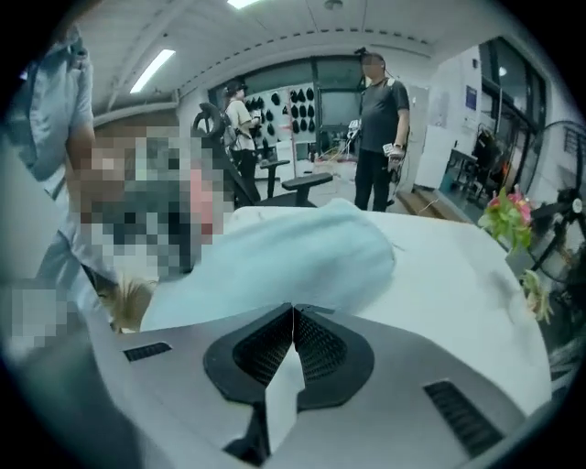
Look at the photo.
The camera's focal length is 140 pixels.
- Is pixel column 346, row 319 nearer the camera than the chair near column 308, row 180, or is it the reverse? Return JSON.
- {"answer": "pixel column 346, row 319"}
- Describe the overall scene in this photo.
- A fisheye view looks over a white surface with a light blue cloth on it, inside a bright workshop-like room. Two people stand in the background near a wall display of dark items, and another person in light blue is at the left edge beside a pixelated area. Pink flowers with green leaves are visible on the right.
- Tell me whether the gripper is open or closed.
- Closed, or nearly so.
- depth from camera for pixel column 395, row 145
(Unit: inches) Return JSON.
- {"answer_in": 30}
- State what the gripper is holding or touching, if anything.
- The gripper doesn't appear to be holding anything.
